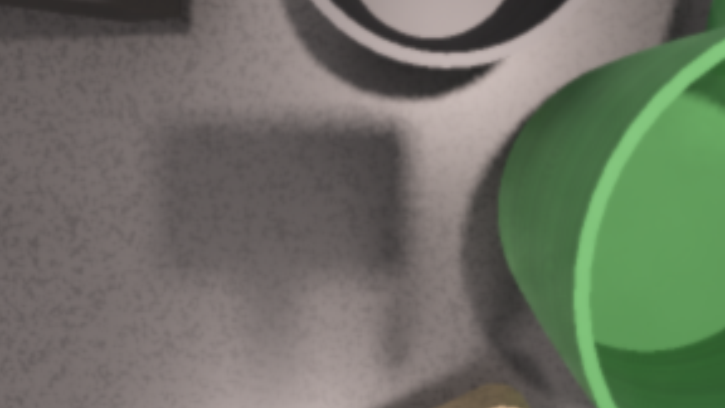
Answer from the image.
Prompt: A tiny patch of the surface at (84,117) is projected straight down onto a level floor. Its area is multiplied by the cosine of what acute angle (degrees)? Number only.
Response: 0

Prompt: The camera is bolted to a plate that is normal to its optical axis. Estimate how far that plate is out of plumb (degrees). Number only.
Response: 82

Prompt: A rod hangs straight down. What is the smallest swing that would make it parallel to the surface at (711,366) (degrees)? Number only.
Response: 2

